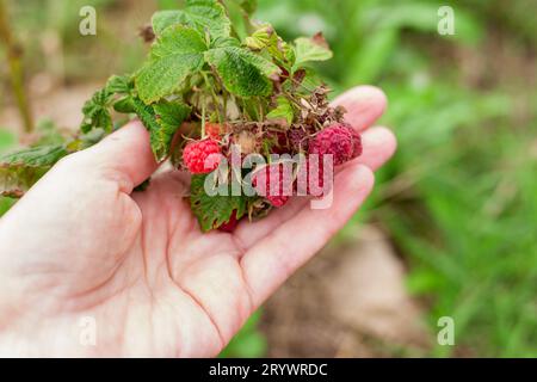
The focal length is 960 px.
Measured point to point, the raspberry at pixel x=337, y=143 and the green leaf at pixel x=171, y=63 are 7.1 centimetres apart.
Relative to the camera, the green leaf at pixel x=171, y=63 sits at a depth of 36.9 centimetres.
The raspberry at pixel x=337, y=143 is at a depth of 37.1 centimetres.
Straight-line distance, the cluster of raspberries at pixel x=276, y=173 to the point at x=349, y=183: 6.4 centimetres.
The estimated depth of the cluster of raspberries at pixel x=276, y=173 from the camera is 37.8 centimetres.
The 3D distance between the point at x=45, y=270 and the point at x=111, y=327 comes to 3.6 centimetres.
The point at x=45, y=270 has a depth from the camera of 37.2 centimetres.
